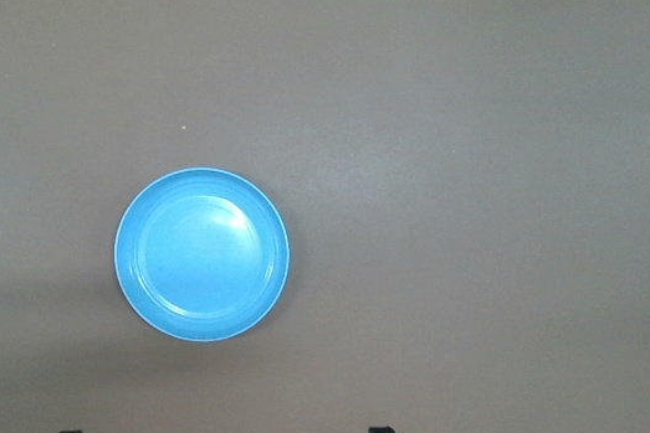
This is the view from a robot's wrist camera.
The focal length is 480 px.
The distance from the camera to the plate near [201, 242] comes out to 0.557 m.
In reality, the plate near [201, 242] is 0.197 m wide.
